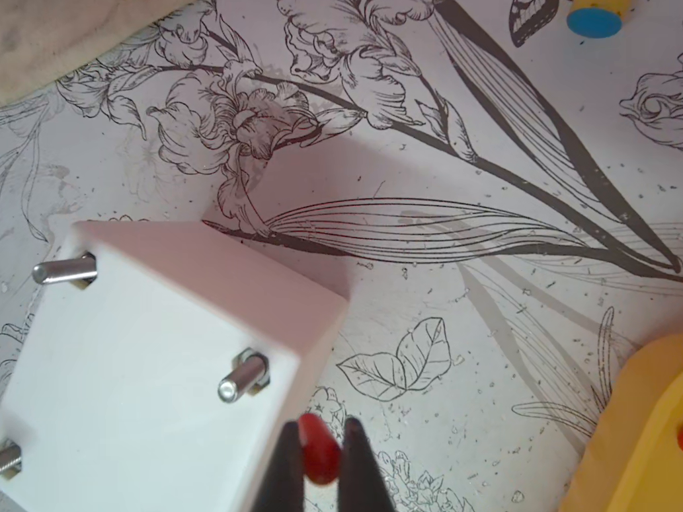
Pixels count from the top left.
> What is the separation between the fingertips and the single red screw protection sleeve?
1.1 cm
